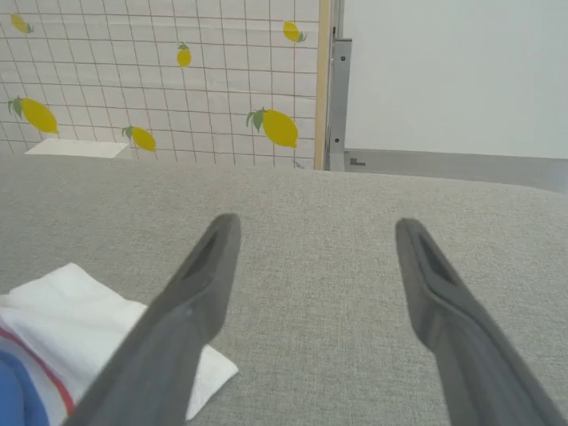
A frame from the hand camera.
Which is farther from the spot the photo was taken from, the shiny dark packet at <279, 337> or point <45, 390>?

not in this picture

ok so point <513, 390> and the lemon-patterned tiled panel at <57, 32>, which one is further away from the camera in this shot

the lemon-patterned tiled panel at <57, 32>

I want the depth gap: how far behind point <117, 400> is point <120, 253>?

around 22.3cm

